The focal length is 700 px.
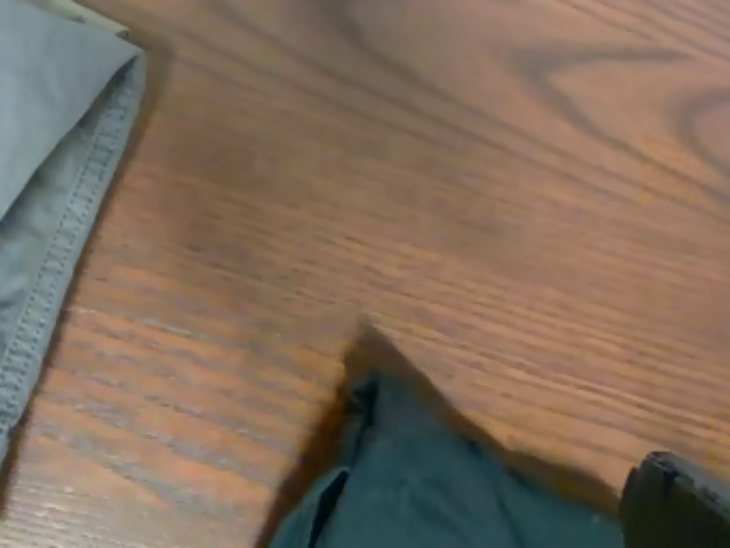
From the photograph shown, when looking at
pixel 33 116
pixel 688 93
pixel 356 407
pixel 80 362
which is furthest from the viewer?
pixel 688 93

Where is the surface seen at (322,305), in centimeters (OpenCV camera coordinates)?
(-2.0, 1.4, 31.8)

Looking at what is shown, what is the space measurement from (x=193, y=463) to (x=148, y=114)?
15.7 centimetres

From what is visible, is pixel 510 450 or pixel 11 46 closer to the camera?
pixel 11 46

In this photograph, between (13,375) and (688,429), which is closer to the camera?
(13,375)

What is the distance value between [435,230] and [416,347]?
0.06m

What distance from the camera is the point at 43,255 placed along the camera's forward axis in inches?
10.29

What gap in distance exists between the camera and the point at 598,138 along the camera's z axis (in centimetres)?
37.5

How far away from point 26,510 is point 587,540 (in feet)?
0.80

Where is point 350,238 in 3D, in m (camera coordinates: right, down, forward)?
(-0.008, -0.017, 0.327)

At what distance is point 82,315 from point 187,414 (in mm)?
61

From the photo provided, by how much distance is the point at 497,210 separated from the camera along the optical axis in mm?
351

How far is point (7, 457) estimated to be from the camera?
0.27 m

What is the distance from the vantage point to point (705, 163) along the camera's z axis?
0.39 metres

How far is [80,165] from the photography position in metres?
0.27

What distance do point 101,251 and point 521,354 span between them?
0.656ft

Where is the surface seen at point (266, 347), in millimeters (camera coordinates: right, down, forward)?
(-44, 33, 307)

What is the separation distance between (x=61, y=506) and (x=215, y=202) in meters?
0.14

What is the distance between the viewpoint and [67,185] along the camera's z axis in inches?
10.48

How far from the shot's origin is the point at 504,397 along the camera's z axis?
0.34 metres

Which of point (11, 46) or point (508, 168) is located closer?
point (11, 46)

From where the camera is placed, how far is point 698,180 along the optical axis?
0.39 metres

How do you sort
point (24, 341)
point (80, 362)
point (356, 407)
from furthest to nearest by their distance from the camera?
1. point (356, 407)
2. point (80, 362)
3. point (24, 341)
